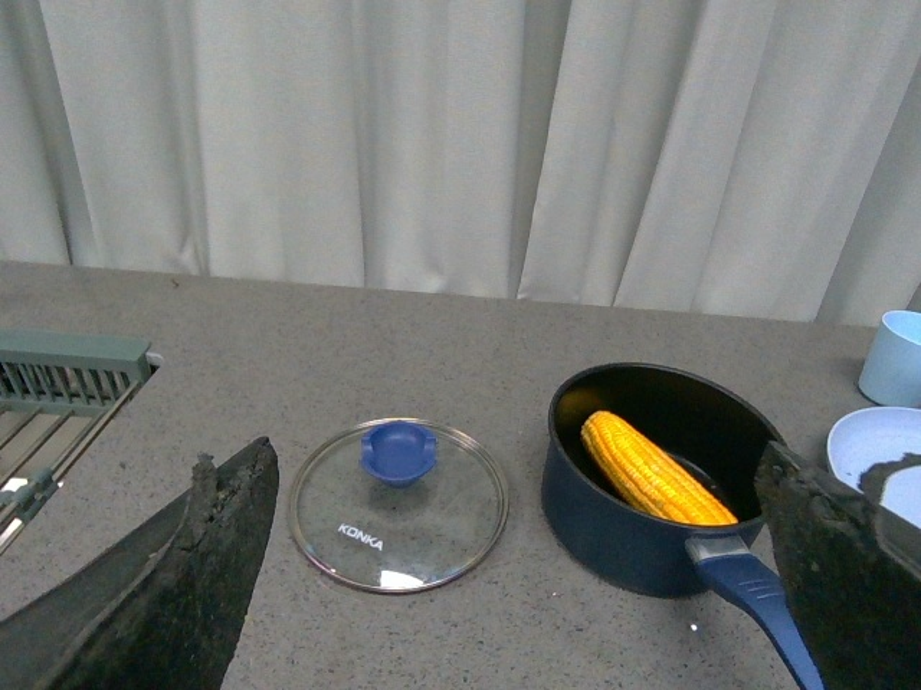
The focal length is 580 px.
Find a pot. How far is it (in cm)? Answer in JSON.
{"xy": [654, 557], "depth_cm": 36.4}
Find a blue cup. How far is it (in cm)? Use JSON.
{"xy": [890, 377], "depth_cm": 58.2}
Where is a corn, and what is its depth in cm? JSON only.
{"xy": [641, 470], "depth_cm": 40.5}
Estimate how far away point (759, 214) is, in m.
0.663
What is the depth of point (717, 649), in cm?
36.4
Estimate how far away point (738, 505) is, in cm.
44.0
